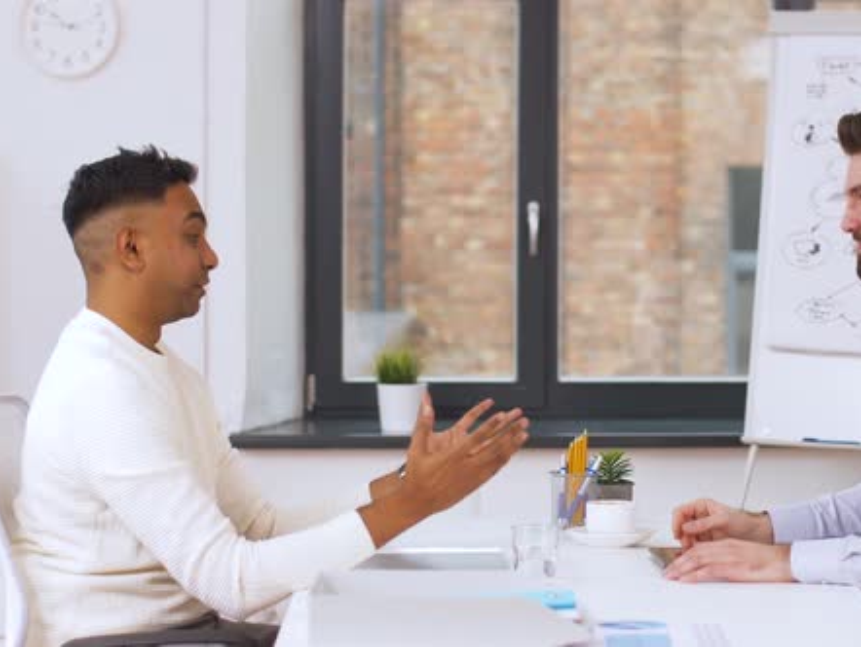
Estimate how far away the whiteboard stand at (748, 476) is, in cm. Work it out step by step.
Endpoints: (754, 443), (741, 508)
Real size: about 16.8 cm
Size in pixels = sqrt((754 - 741)^2 + (508 - 443)^2) = 66 px
Focal length: about 1450 px
Distance = focal length * real size / size in pixels = 1450 * 16.8 / 66 = 369.1 cm
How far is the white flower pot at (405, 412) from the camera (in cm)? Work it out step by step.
Endpoints: (402, 384), (402, 436)
Real size: about 14.1 cm
Size in pixels = 436 - 384 = 52 px
Distance = focal length * real size / size in pixels = 1450 * 14.1 / 52 = 393.2 cm
